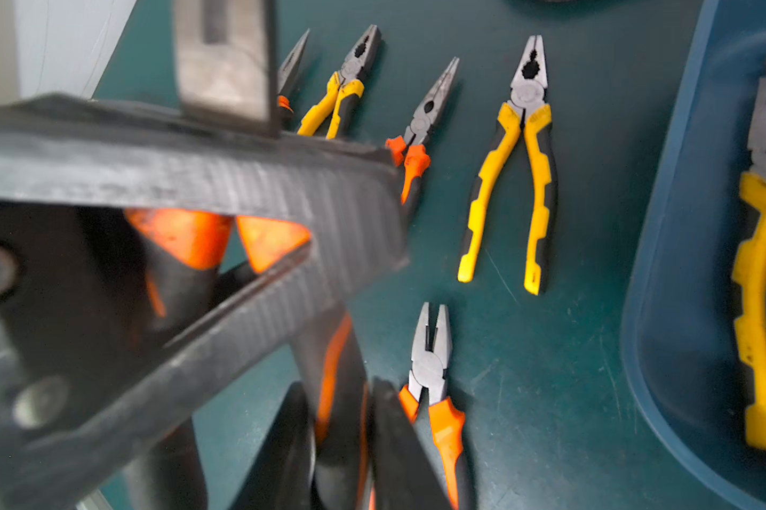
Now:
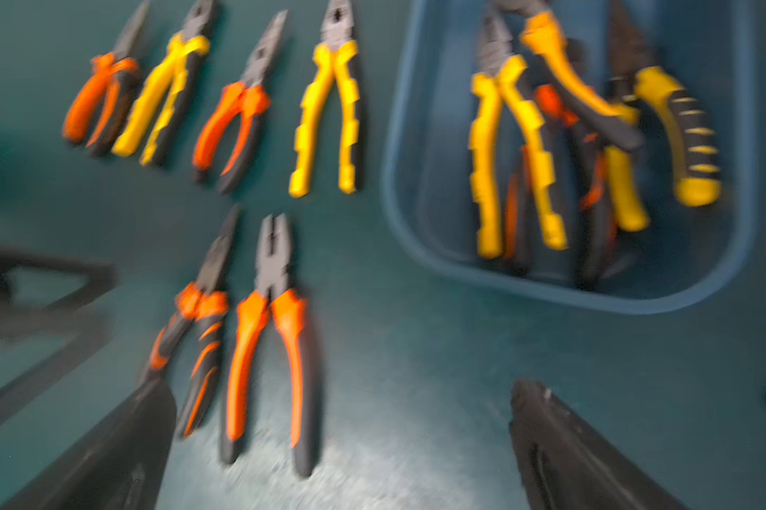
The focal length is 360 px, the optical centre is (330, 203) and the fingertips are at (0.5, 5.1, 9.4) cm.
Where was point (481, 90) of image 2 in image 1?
[757, 200]
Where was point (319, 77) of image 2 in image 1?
[502, 144]
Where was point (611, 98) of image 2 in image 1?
out of view
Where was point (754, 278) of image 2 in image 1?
out of view
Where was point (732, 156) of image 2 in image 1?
out of view
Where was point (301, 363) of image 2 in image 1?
[460, 500]
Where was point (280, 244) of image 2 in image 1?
[440, 341]
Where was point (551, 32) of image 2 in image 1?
out of view
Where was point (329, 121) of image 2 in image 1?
[503, 196]
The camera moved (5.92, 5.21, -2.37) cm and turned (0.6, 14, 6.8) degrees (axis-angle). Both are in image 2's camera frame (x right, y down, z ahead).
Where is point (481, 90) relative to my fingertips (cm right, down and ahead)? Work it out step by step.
In image 1: (757, 200)
Lens distortion: small
Corrected for the turn = (757, 200) rotated by (-0.6, -14, -6.8) degrees = (588, 168)
Parallax in x = 588 - 481 = 107 px
Pixels from centre = 588 - 330 = 258 px
Depth = (focal length · move right - pixels from centre · move ahead) / parallax = (360 · 5.92 - 258 · (-2.37)) / 107 = (2131.2 - (-611.46)) / 107 = 2742.66 / 107 = 25.6 cm
Right of the camera ≈ 10.7 cm
Down from the camera ≈ -7.5 cm
Offset = (right, down, depth) - fingertips = (10.7, -7.5, 25.6) - (0.5, 5.1, 9.4) = (10.2, -12.6, 16.2) cm
Between the fingers? no
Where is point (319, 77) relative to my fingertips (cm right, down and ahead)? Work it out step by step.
In image 1: (502, 144)
Lens distortion: small
Corrected for the turn = (502, 144) rotated by (-0.6, -14, -6.8) degrees = (396, 139)
Parallax in x = 396 - 319 = 77 px
Pixels from centre = 396 - 330 = 66 px
Depth = (focal length · move right - pixels from centre · move ahead) / parallax = (360 · 5.92 - 66 · (-2.37)) / 77 = (2131.2 - (-156.42)) / 77 = 2287.62 / 77 = 29.7 cm
Right of the camera ≈ -0.9 cm
Down from the camera ≈ -9.8 cm
Offset = (right, down, depth) - fingertips = (-0.9, -9.8, 29.7) - (0.5, 5.1, 9.4) = (-1.4, -14.9, 20.3) cm
Between the fingers? no
